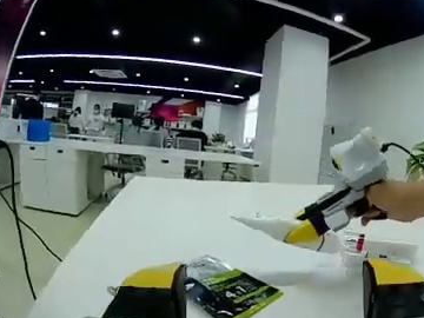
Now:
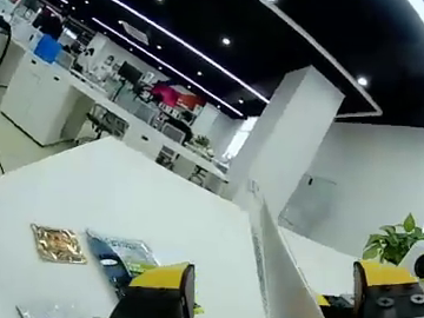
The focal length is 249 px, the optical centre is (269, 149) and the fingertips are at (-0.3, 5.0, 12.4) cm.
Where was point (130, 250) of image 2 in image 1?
[200, 268]
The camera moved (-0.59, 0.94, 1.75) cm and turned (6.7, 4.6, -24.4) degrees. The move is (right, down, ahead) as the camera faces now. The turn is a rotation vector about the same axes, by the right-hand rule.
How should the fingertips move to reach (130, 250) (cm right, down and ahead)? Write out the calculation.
In image 1: (200, 268)
Lens distortion: too large to triangulate
Estimated depth ~ 28.3 cm
Right of the camera ~ -19.1 cm
Down from the camera ~ 13.8 cm
Offset = (right, down, depth) - fingertips = (-19.1, 13.8, 28.3) - (-0.3, 5.0, 12.4) = (-18.8, 8.8, 15.9) cm
Between the fingers? no
